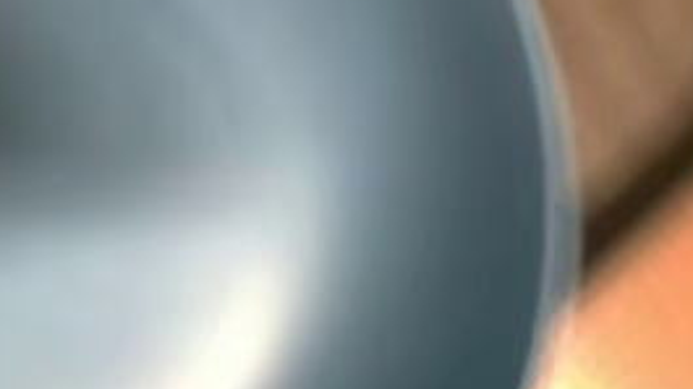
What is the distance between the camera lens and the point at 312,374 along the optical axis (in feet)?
0.544

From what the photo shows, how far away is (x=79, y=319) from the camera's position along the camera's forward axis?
0.171 metres

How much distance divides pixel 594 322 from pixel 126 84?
0.404 ft

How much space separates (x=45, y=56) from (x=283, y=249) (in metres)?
0.058

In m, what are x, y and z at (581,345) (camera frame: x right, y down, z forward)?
(0.059, 0.038, 0.208)

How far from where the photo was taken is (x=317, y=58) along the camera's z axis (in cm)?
16.3

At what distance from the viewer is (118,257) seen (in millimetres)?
173

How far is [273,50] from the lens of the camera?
0.166 metres

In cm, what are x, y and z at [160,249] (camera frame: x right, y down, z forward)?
(-3.7, 1.2, 17.5)

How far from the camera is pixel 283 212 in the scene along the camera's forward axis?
17.4 centimetres

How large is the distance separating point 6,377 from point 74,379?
13 mm

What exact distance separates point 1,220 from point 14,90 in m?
0.025

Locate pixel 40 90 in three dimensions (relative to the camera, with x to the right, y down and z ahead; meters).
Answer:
(-0.058, -0.019, 0.170)

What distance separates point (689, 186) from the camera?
0.646 ft

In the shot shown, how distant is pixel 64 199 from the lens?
17.1cm

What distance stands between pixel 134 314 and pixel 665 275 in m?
0.131

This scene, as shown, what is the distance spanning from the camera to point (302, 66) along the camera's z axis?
0.165 meters
